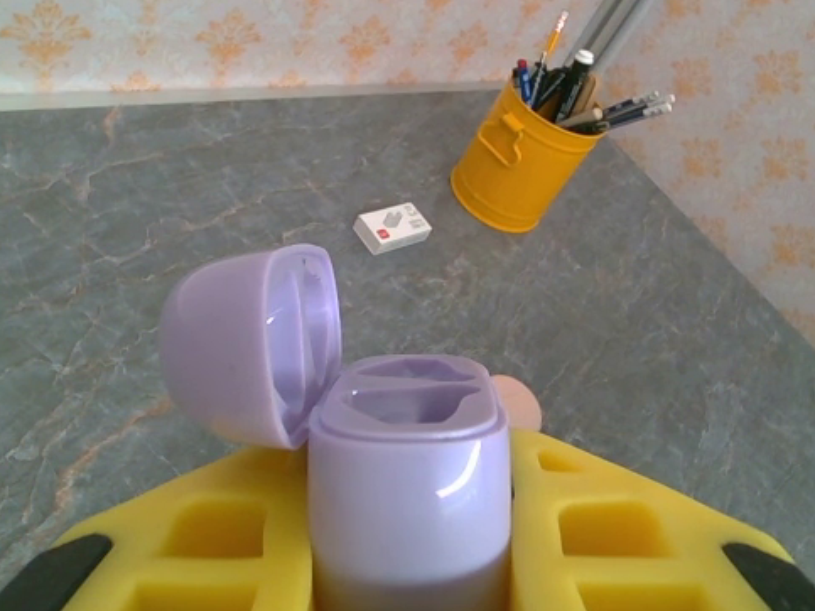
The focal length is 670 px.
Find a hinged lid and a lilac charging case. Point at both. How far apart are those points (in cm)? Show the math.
Hinged lid: at (253, 343), depth ≈ 7.2 cm
Lilac charging case: at (410, 463), depth ≈ 6.1 cm
Difference in the image plane ≈ 1.9 cm
Depth difference = 7.2 - 6.1 = 1.1 cm
Distance = sqrt(difference in the image plane^2 + depth difference^2) = sqrt(1.9^2 + 1.1^2) = 2.2 cm
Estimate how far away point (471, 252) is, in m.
0.550
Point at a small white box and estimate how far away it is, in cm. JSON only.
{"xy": [394, 228], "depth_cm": 51.0}
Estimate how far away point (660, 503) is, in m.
0.069
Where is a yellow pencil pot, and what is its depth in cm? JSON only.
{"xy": [518, 161], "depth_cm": 53.1}
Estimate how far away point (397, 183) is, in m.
0.577
